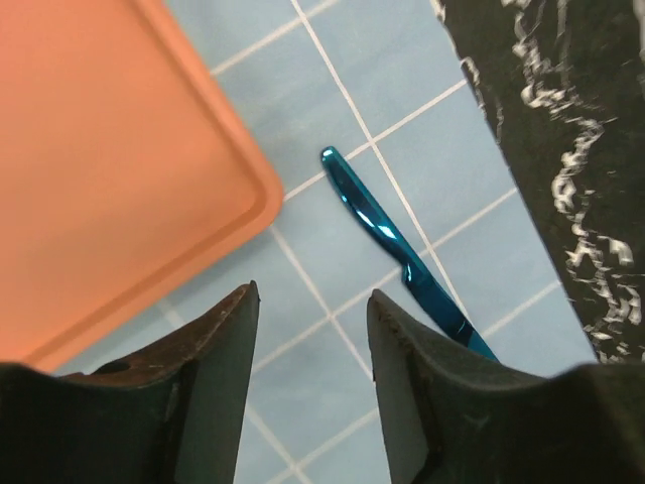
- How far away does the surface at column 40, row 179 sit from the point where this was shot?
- 201mm
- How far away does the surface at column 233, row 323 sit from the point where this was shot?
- 114mm
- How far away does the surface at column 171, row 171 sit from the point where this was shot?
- 212mm
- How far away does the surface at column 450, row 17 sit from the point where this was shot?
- 243mm
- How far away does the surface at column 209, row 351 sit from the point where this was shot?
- 88mm
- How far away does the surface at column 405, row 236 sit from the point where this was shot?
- 264mm
